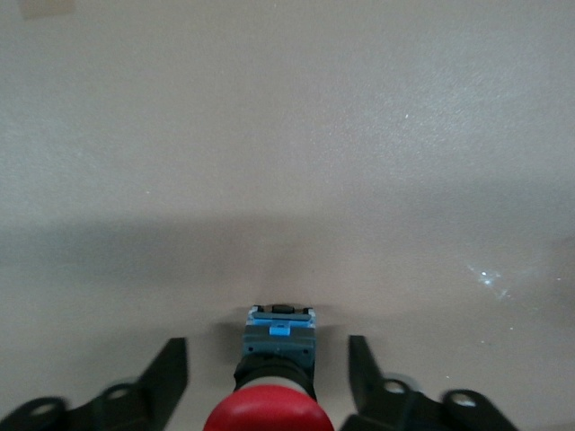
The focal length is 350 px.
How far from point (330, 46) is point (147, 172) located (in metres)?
0.101

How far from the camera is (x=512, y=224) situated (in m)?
0.166

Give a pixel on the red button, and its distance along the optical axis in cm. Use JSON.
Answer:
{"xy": [275, 395], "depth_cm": 9.7}

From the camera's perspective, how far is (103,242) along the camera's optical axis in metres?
0.162

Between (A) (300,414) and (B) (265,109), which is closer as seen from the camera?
(A) (300,414)

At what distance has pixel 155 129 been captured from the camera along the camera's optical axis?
157mm

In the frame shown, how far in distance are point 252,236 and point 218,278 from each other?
26 mm

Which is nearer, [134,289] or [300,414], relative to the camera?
[300,414]

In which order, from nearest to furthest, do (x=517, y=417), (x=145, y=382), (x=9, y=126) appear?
(x=145, y=382), (x=9, y=126), (x=517, y=417)

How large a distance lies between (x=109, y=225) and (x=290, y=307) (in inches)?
3.65

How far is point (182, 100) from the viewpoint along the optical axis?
15.6cm

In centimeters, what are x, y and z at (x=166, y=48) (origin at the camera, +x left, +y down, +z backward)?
(5.5, -7.6, -15.4)

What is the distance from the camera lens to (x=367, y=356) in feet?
0.443

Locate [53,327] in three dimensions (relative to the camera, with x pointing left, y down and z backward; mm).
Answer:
(113, 52, -165)

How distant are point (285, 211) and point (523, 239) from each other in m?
0.116

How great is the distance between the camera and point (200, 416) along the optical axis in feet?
0.562

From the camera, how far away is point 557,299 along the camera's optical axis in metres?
0.171

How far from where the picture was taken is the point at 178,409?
17.1cm
